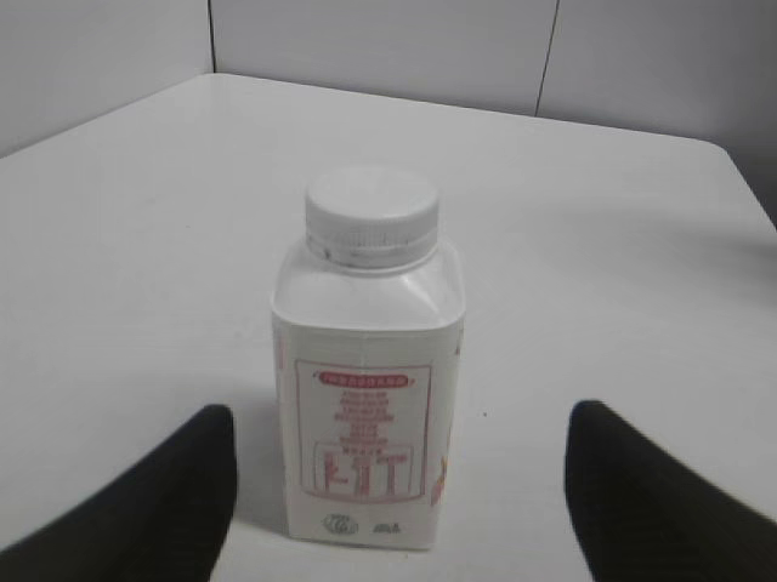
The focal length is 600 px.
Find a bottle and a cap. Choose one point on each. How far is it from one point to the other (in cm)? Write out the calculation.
Bottle: at (368, 297), depth ≈ 17.8 cm
Cap: at (370, 215), depth ≈ 17.3 cm
Difference across the image ≈ 2.4 cm
Depth difference = 17.8 − 17.3 = 0.5 cm
Distance = √(difference across the image² + depth difference²) = √(2.4² + 0.5²) = 2.5 cm
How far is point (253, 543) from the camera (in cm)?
21.5
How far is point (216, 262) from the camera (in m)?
0.37
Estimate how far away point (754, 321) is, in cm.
36.4
